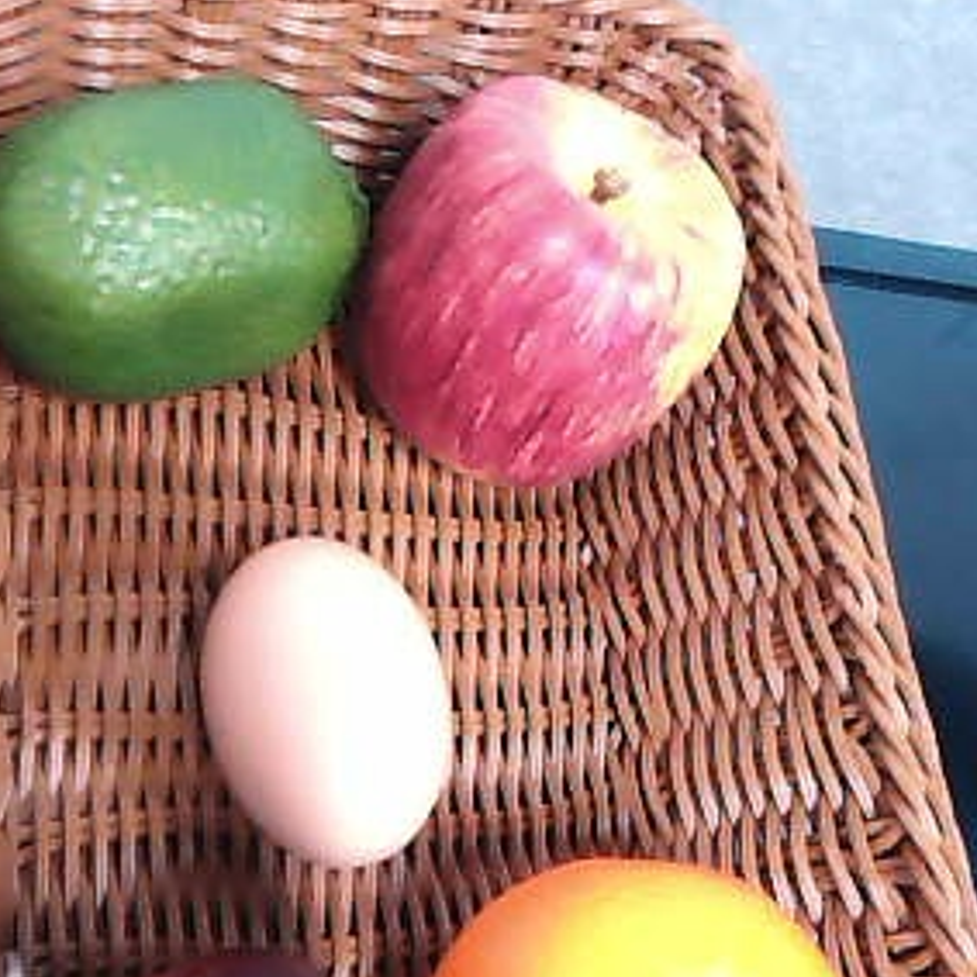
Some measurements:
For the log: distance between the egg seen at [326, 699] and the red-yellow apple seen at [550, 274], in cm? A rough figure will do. 9 cm
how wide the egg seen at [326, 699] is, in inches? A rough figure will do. 2 in
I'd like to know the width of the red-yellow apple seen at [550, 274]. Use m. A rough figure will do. 0.07 m
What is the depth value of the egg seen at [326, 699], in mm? 268 mm
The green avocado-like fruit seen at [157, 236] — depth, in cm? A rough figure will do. 27 cm
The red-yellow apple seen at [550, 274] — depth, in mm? 281 mm
